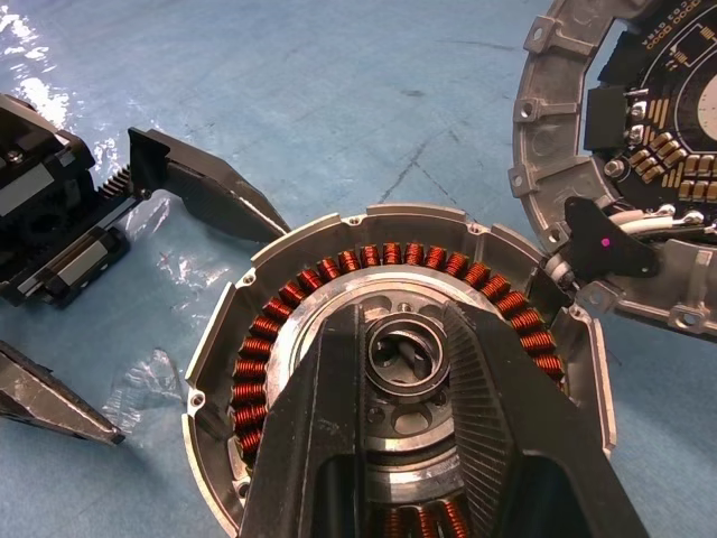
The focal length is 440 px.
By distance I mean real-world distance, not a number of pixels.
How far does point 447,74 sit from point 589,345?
17.9 centimetres

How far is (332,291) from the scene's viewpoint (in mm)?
112

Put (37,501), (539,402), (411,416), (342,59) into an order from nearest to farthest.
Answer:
(539,402), (411,416), (37,501), (342,59)

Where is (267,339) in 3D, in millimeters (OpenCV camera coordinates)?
(-21, 17, 109)

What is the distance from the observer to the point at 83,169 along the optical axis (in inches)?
5.52

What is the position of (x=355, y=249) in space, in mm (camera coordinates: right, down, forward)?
(0, -5, 120)

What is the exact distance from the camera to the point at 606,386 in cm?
9.1

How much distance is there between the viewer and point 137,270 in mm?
164

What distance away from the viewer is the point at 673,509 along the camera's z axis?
0.10 metres

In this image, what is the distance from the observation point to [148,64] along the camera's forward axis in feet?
0.90

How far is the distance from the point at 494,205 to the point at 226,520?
5.37 inches

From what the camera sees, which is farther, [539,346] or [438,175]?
[438,175]

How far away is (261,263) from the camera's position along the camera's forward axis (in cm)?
11.6

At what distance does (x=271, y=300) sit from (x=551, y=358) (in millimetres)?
69

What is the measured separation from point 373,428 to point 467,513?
2.4cm

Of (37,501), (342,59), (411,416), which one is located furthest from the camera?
(342,59)

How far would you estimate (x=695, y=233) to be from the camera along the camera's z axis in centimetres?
8.8

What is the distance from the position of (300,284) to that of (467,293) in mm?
43

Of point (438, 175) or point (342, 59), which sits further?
point (342, 59)

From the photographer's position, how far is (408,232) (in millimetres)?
121

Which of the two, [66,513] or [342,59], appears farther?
[342,59]

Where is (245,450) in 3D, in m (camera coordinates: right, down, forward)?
(-0.023, 0.039, 0.094)
